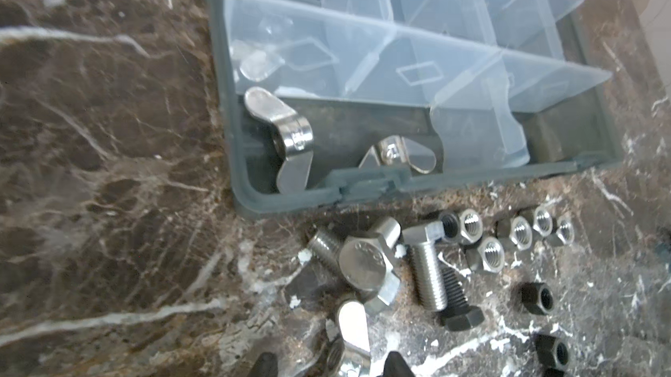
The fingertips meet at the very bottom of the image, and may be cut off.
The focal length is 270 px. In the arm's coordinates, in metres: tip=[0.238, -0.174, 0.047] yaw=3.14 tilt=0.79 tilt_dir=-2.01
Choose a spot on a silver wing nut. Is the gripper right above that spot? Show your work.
Silver wing nut: pixel (335, 371)
Going straight down, the gripper lands at: (291, 344)
Gap right in the image: about 0.017 m
Gap up in the image: about -0.010 m
Image right, in the arm's axes = (cos(yaw), sin(yaw)) = (cos(3.14), sin(3.14)) = (-1.000, 0.002)
Image up, in the arm's axes = (-sin(yaw), cos(yaw)) = (-0.002, -1.000)
Move = gap right * image right + gap up * image up = 0.017 * (-1.000, 0.002) + (-0.010) * (-0.002, -1.000) = (-0.017, 0.010) m
Target = tip + move = (0.238, -0.174) + (-0.017, 0.010) = (0.221, -0.164) m
Distance to move = sqrt((-0.017)^2 + 0.010^2) = 0.01972 m
Lined up (within 0.02 m)? 0.01972 < 0.02, so yes
